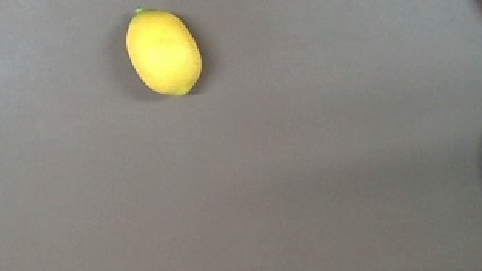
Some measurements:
Question: Which edge of the photo, right or left, is the lemon farther from?
Answer: Right.

Question: Is the claim 'the lemon is not on the right side of the photo' correct?
Answer: Yes.

